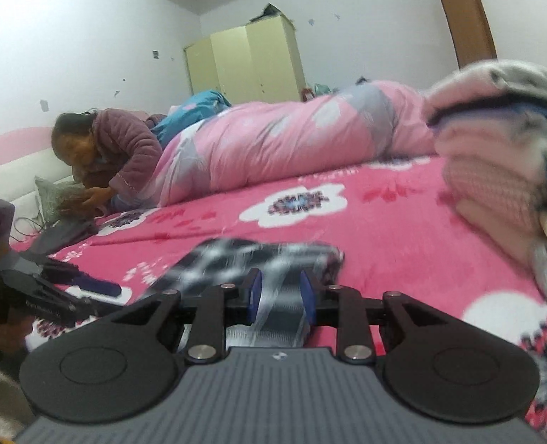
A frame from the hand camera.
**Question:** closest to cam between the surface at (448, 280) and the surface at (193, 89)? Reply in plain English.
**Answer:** Should be the surface at (448, 280).

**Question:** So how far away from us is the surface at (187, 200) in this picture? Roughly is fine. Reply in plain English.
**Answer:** Maybe 88 centimeters.

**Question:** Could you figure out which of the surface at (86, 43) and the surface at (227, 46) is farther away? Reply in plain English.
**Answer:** The surface at (227, 46) is further away.

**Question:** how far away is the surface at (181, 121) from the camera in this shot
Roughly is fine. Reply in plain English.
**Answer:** 93 centimeters or so.

